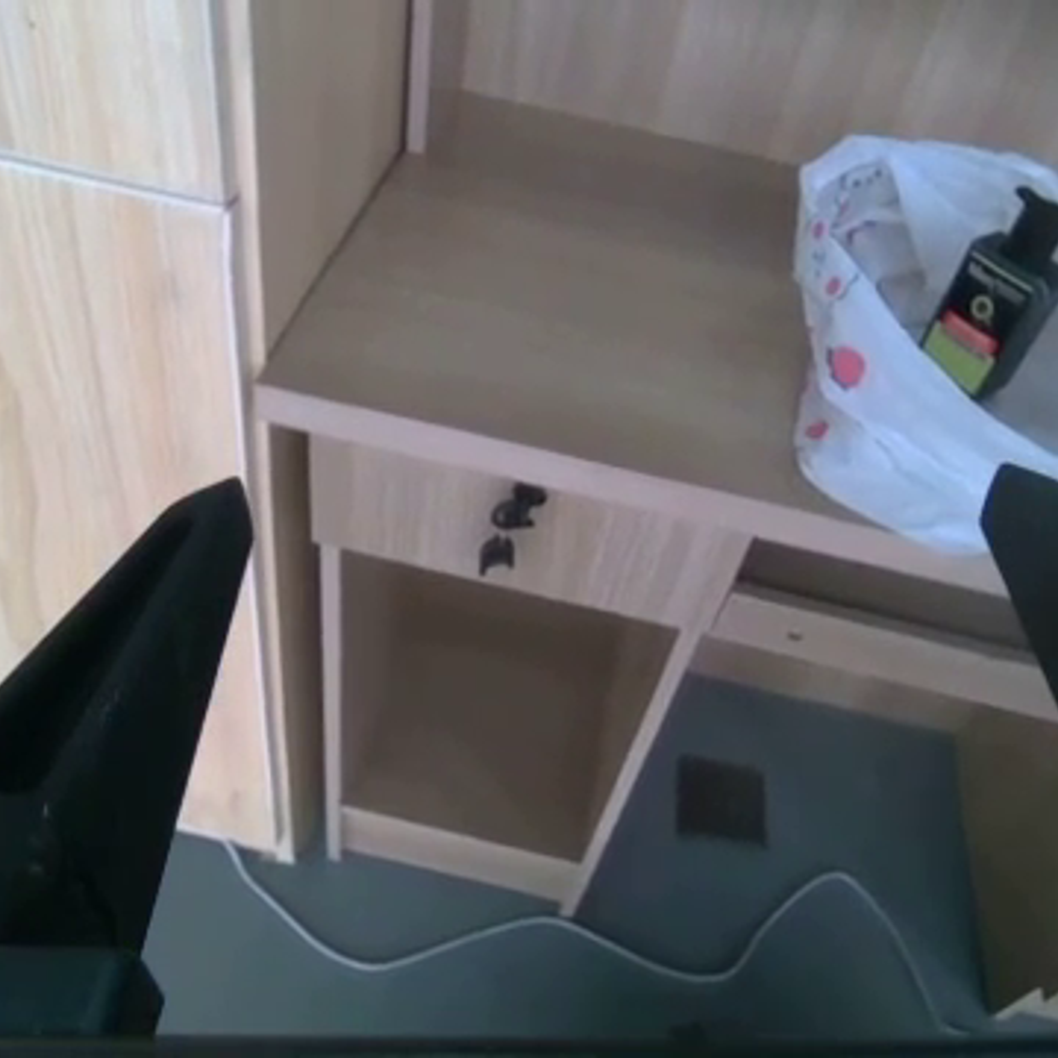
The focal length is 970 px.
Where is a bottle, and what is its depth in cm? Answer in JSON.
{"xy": [1009, 283], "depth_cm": 56.2}
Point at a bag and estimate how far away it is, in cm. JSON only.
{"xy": [906, 445], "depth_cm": 48.6}
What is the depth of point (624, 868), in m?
0.996
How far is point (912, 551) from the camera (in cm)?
51.2
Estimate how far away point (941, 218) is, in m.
0.614
